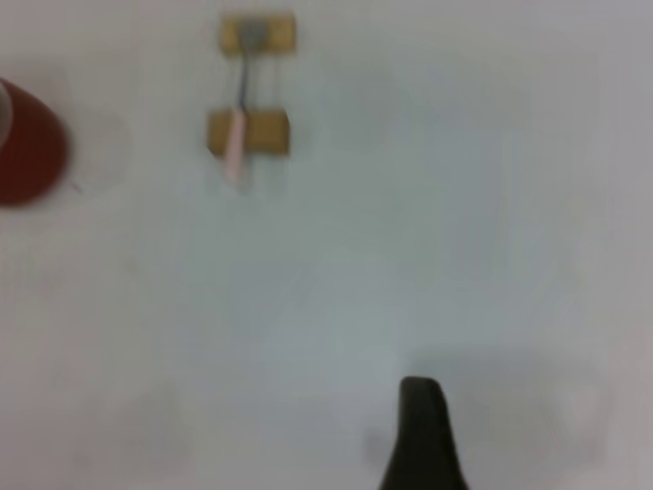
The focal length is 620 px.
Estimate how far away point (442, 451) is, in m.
0.094
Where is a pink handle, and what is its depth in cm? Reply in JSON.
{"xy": [235, 155], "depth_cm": 48.2}
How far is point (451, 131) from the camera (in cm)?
50.9
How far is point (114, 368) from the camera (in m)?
0.480
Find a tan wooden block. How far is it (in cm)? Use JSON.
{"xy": [268, 127], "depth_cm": 49.1}
